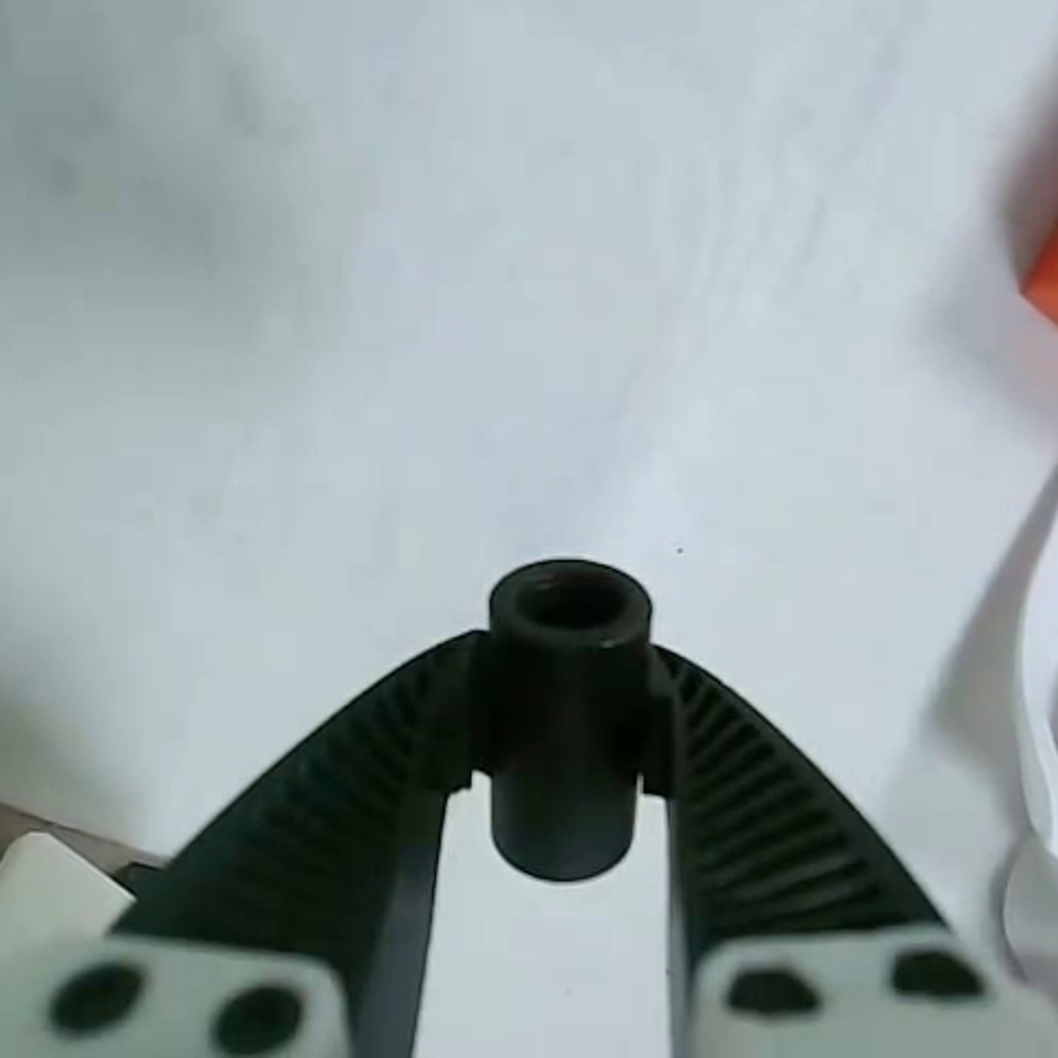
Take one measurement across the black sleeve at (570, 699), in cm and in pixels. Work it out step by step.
Real size ≈ 4.4 cm
Edge pixels: (570, 560), (570, 882)
Apparent size = 882 − 560 = 322 px
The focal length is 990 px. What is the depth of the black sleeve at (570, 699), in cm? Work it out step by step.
Distance from the camera = focal length × real size / apparent size = 990 × 4.4 / 322 = 13.5 cm
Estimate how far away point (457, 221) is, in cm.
21.0
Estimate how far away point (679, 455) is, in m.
0.23
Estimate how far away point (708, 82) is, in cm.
22.1
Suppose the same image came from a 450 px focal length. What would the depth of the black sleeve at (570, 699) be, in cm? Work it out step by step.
Distance from the camera = focal length × real size / apparent size = 450 × 4.4 / 322 = 6.1 cm
